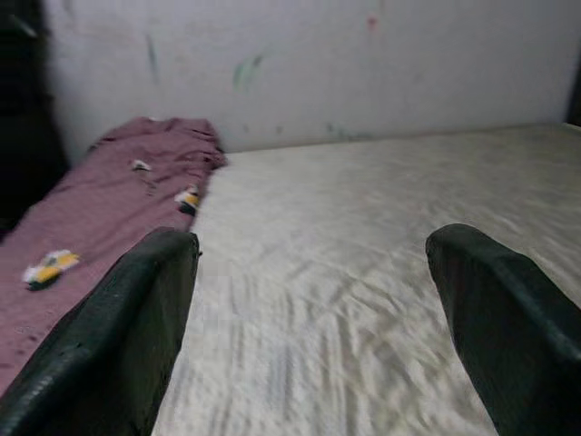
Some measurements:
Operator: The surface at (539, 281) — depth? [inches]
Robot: 2.7
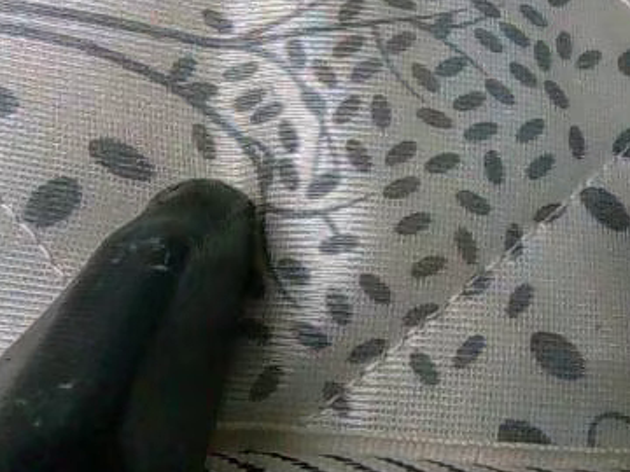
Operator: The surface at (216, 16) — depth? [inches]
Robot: 4.3
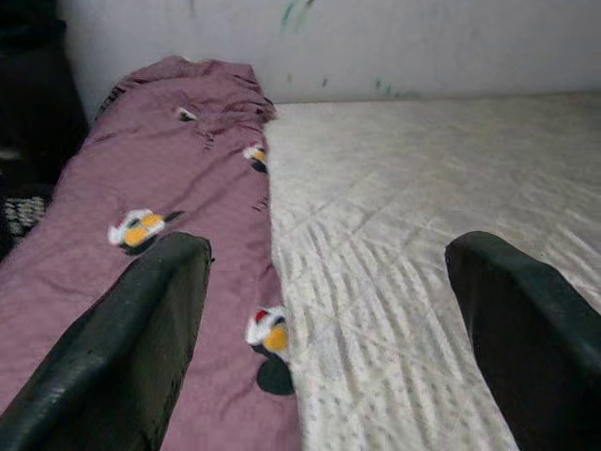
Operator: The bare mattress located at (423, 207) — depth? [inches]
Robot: 29.9
